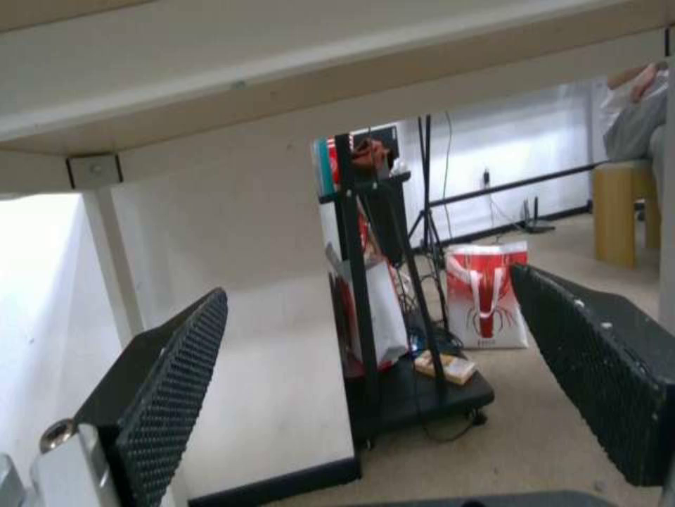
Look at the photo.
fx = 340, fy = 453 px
- Please report the distance between the lens and the red-and-white shopping bag located at x=489, y=296.
(A) 253.4 centimetres
(B) 498.6 centimetres
(C) 981.1 centimetres
(D) 128.8 centimetres
- (D)
- Please report the distance between the lens and the point at x=520, y=224.
(A) 655.2 centimetres
(B) 303.2 centimetres
- (B)
- Please report the distance between the lens and the point at x=140, y=313.
(A) 39.1 centimetres
(B) 166.7 centimetres
(C) 80.8 centimetres
- (C)
- Please report the distance between the lens and the point at x=55, y=116.
(A) 47.7 centimetres
(B) 11.3 centimetres
(C) 23.2 centimetres
(D) 98.1 centimetres
- (C)
- Please report the distance between the lens and the point at x=316, y=215.
(A) 572.1 centimetres
(B) 81.1 centimetres
(C) 155.5 centimetres
(D) 298.2 centimetres
- (B)
- Please report the distance between the lens and the point at x=354, y=334.
(A) 114.1 centimetres
(B) 63.9 centimetres
(C) 203.7 centimetres
- (A)
- Estimate how far from the lens the point at x=352, y=364 is.
(A) 118.4 centimetres
(B) 204.7 centimetres
- (A)
